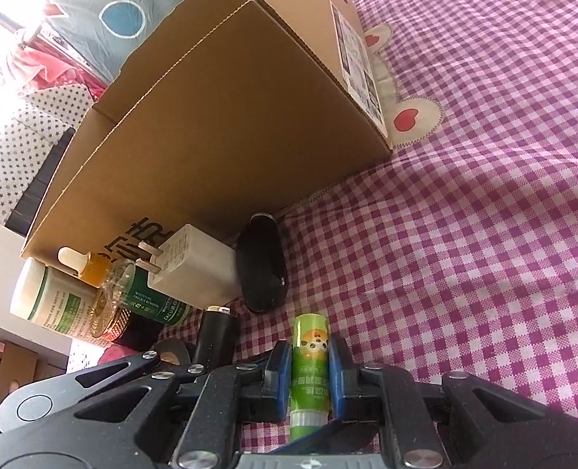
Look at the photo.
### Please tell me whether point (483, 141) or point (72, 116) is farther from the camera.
point (72, 116)

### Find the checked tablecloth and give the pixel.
(546, 225)

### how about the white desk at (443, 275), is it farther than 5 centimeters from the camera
This photo doesn't show any white desk.

